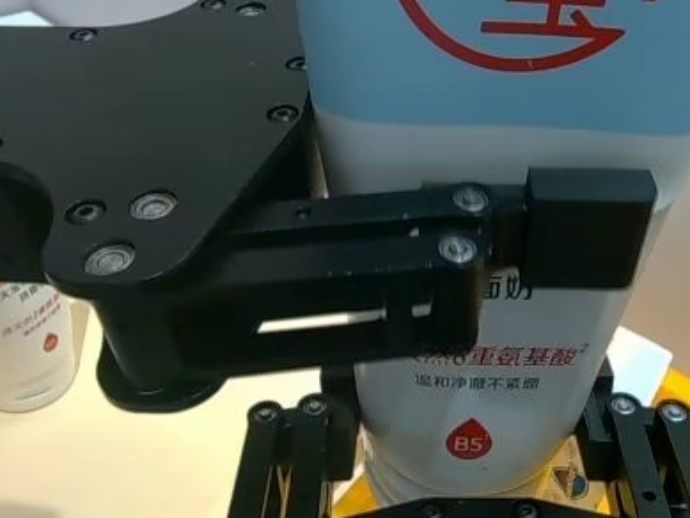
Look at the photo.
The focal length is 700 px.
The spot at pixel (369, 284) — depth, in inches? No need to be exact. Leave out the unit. 4
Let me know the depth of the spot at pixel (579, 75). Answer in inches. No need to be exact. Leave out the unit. 3
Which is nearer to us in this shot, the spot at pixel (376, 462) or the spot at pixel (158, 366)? spot at pixel (158, 366)
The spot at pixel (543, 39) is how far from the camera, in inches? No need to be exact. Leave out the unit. 3
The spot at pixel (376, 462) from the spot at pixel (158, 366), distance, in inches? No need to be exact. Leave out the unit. 3
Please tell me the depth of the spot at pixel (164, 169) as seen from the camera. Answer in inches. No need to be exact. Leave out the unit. 4
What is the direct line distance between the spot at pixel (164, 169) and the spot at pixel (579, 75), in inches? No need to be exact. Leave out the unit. 2
